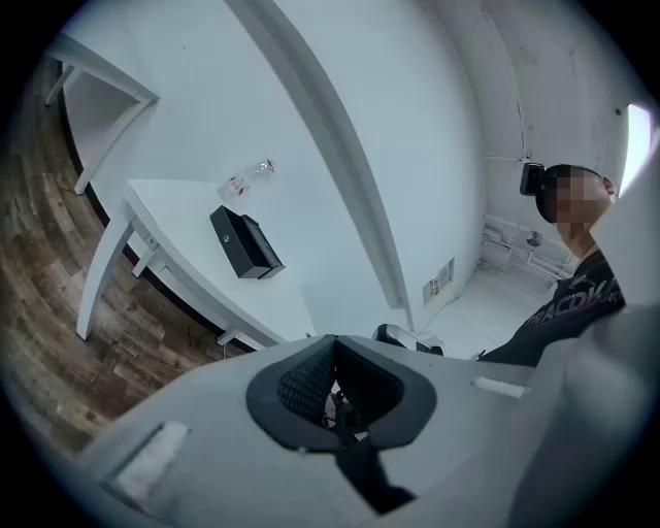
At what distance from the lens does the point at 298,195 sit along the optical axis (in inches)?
32.25

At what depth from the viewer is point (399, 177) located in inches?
33.48

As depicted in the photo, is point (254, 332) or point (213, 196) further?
point (213, 196)

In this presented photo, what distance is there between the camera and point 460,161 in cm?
108.7

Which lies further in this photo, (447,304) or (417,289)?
(447,304)

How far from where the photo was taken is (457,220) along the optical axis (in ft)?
4.41

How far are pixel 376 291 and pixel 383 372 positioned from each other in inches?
55.64

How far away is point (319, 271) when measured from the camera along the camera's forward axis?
1.06 meters

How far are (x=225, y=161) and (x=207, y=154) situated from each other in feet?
0.33

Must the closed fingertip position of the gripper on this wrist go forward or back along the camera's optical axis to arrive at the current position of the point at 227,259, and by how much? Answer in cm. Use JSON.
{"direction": "forward", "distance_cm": 27.8}

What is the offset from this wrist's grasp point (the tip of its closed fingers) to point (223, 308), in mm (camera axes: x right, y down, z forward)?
(-252, 54, 196)

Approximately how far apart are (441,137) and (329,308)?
1.70m

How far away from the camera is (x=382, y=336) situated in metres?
0.18

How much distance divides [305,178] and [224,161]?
17.04 inches

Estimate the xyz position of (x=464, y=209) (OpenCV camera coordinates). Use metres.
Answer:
(1.480, -0.577, 1.360)

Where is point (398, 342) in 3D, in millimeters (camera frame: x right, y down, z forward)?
(84, 100, 171)

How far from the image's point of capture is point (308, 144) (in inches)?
28.46

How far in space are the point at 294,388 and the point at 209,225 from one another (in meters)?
0.51

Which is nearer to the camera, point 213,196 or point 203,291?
point 203,291

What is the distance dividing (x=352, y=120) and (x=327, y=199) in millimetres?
450

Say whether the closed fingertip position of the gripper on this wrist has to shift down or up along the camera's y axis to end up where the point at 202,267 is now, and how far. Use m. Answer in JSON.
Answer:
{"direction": "up", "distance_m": 0.042}

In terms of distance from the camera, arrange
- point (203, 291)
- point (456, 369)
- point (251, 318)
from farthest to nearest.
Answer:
point (251, 318)
point (203, 291)
point (456, 369)

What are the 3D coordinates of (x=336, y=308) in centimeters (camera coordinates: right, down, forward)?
(5.1, 39.3, 126.8)

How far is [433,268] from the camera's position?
142.1cm

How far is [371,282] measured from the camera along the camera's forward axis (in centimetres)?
132.0

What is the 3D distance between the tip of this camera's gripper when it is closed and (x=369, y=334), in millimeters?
1768

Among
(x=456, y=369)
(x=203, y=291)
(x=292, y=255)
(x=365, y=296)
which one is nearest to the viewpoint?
(x=456, y=369)
